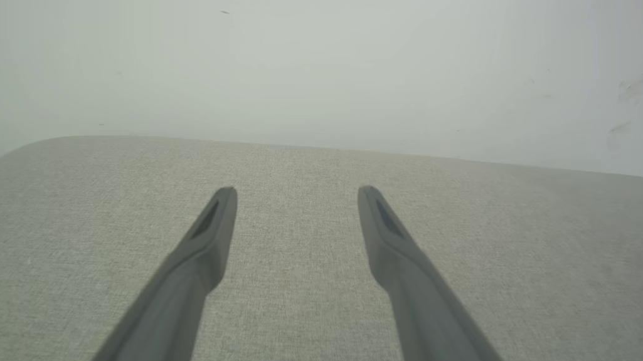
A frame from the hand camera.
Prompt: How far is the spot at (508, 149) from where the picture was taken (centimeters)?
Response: Approximately 69.2 centimeters

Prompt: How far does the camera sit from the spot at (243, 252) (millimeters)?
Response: Approximately 257 millimeters

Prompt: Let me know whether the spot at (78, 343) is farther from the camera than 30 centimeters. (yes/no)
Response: No

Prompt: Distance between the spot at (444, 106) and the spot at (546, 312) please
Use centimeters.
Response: Approximately 47.3 centimeters

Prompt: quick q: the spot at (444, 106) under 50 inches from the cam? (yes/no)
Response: Yes

